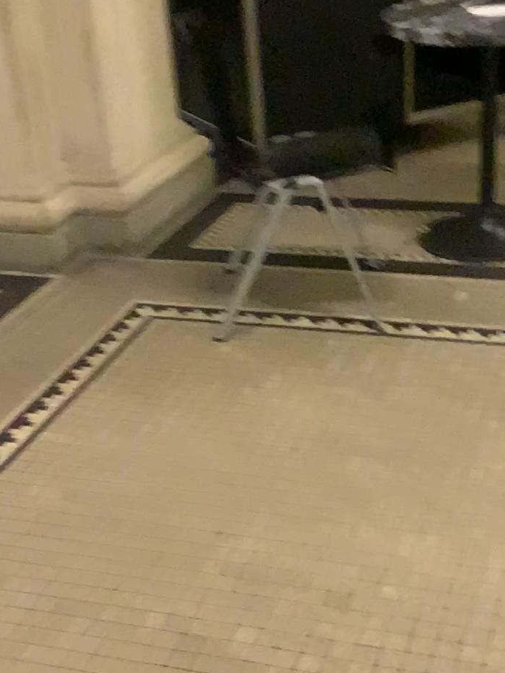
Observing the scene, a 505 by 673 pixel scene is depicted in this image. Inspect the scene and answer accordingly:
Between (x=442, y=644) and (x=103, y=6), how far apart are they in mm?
2473

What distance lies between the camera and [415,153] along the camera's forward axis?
4.72 metres

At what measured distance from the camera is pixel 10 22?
3.61m

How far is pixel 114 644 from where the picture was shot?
2082mm

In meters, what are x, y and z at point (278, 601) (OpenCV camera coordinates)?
(0.05, 0.50, 2.17)

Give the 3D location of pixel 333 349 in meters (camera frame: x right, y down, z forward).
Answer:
(0.22, 0.04, 3.13)

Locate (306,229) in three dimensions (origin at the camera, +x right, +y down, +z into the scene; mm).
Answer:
(183, -364, 3960)

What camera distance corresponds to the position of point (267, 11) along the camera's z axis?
403cm

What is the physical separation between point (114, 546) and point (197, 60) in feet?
9.41

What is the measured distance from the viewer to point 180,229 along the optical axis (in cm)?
408

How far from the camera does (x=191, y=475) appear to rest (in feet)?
8.52

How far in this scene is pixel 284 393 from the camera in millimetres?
2925

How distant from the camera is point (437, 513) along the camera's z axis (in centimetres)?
239

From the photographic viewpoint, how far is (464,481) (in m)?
2.49
